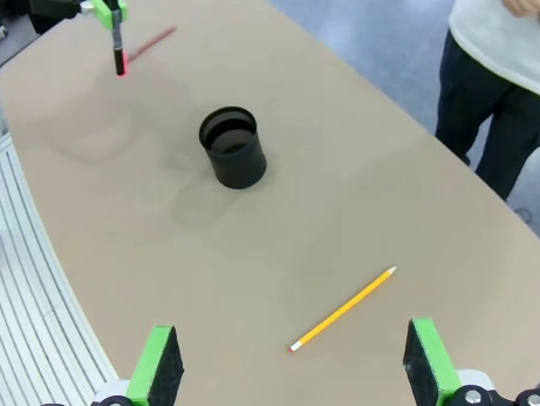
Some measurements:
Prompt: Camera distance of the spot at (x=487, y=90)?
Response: 87 centimeters

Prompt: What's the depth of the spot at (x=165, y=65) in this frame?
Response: 79 centimeters

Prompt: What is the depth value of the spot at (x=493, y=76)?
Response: 82 centimeters

